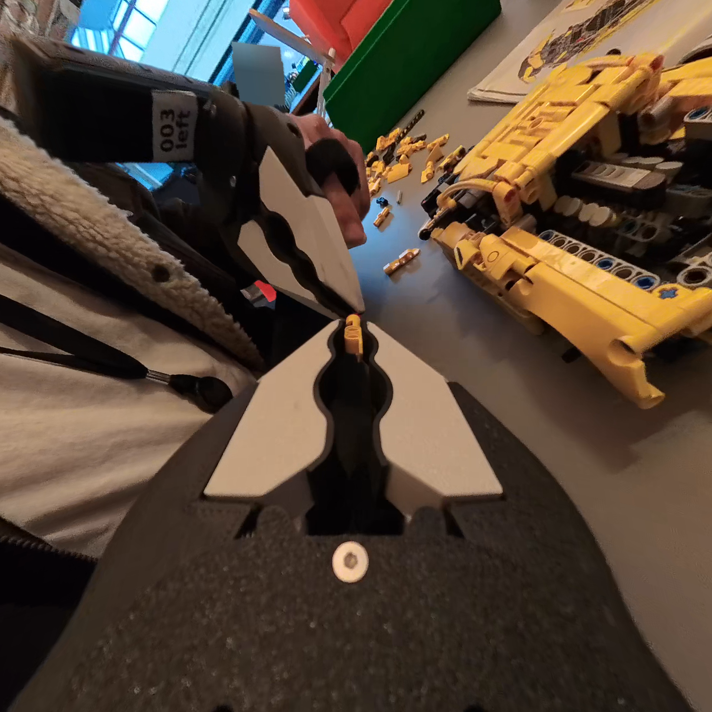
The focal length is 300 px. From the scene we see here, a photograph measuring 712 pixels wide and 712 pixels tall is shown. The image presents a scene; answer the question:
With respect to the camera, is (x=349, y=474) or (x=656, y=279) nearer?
(x=656, y=279)

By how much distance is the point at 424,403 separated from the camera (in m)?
0.087

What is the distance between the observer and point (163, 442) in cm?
20.2

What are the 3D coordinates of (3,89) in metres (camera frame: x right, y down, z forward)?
(-3.759, -2.849, 3.189)

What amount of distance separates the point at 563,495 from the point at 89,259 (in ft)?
1.045

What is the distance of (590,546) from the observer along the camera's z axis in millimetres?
55

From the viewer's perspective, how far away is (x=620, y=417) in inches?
4.81

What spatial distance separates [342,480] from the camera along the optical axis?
0.587 feet

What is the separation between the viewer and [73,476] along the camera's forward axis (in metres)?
0.162

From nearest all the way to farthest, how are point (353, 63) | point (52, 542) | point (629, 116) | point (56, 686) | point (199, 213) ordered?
point (56, 686) < point (629, 116) < point (52, 542) < point (199, 213) < point (353, 63)

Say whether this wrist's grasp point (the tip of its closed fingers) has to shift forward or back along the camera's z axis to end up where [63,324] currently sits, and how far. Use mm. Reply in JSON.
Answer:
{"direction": "forward", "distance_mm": 54}

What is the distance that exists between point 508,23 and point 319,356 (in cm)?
57.5

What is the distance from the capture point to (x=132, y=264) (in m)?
0.237

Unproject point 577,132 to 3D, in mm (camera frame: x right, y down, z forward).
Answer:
(92, -93, 125)

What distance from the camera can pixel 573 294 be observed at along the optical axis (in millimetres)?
111

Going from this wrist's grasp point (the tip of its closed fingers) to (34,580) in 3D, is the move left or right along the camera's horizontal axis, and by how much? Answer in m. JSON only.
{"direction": "left", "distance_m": 0.155}

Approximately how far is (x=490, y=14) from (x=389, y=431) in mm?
655

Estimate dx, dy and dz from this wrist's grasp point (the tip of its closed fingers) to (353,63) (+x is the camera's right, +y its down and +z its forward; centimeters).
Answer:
(-0.3, -57.2, 44.7)

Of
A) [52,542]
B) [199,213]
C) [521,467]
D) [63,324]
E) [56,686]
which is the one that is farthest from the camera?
[199,213]

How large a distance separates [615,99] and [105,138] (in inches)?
9.21

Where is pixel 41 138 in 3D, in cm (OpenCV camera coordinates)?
(-14.4, -9.9, 13.7)

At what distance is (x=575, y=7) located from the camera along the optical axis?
295mm

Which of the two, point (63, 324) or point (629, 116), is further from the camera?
point (63, 324)

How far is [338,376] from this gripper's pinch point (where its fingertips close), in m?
0.091

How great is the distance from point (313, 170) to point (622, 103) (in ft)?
0.459

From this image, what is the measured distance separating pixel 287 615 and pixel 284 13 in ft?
18.471
